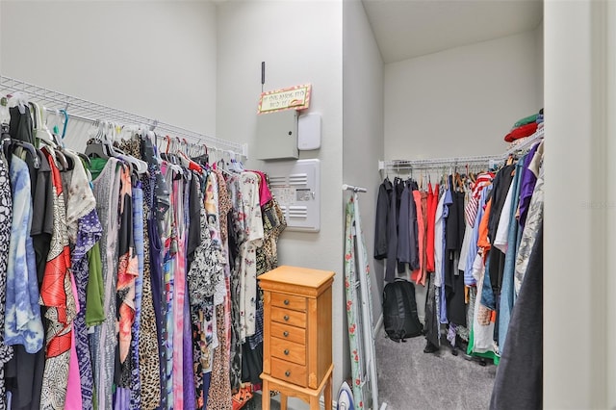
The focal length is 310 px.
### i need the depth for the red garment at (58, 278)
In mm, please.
Looks like 1068 mm.

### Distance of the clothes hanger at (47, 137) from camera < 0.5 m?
no

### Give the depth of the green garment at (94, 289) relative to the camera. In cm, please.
Approximately 119.4 cm.

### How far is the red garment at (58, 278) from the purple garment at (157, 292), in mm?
~422 mm

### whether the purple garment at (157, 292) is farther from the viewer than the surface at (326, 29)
no

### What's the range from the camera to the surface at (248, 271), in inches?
About 74.4 in from the camera.

